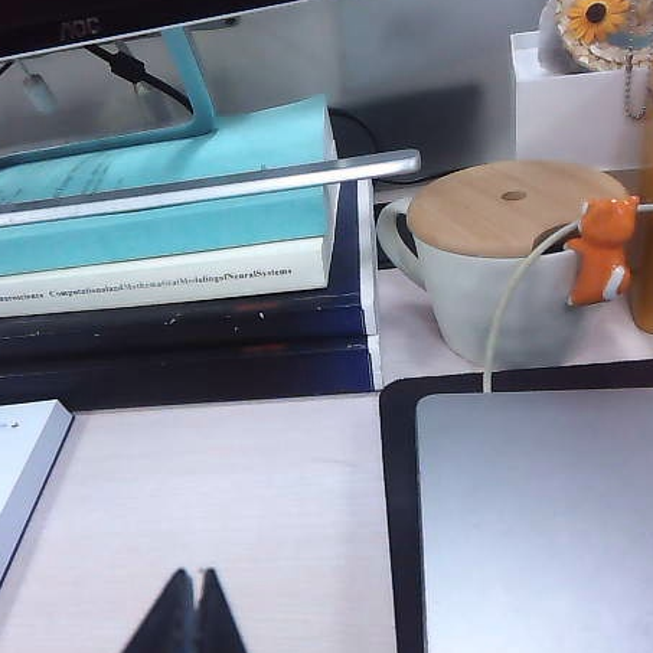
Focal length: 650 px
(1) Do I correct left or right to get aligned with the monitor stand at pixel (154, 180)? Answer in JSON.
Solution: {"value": "left"}
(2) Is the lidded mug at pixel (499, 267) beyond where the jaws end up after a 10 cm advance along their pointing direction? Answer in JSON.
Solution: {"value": true}
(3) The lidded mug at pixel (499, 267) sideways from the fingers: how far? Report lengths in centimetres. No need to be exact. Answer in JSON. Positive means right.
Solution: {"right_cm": 11}
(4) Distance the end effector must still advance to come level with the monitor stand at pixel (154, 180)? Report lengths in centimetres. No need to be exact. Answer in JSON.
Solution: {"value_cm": 32}
